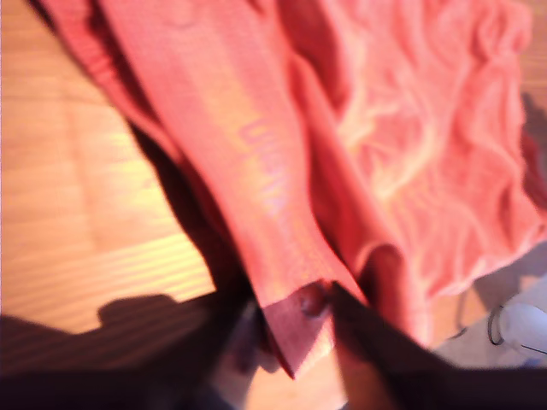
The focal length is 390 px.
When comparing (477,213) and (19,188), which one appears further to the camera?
(477,213)

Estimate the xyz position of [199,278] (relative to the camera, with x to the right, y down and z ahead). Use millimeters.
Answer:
(-24, 19, 110)

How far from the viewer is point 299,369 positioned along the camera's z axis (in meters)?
0.115

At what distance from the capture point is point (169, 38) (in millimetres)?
99

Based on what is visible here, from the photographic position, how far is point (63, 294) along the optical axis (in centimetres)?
9.2

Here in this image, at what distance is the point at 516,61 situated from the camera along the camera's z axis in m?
0.209

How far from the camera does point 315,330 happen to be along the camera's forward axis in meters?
0.117

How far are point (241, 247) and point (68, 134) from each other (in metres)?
0.050

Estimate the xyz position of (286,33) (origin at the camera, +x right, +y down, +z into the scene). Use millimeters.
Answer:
(1, -57, 124)

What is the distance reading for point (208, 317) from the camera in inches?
4.12

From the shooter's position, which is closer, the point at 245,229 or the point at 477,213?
the point at 245,229

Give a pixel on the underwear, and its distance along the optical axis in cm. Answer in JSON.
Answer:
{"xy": [299, 337], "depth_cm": 11.4}

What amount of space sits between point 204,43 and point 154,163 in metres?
0.035

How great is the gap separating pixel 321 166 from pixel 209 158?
0.139ft

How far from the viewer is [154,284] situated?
0.339 ft

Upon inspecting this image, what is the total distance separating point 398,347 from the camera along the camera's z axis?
8.7cm

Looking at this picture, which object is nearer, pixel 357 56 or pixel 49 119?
pixel 49 119

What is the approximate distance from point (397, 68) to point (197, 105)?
3.62 inches
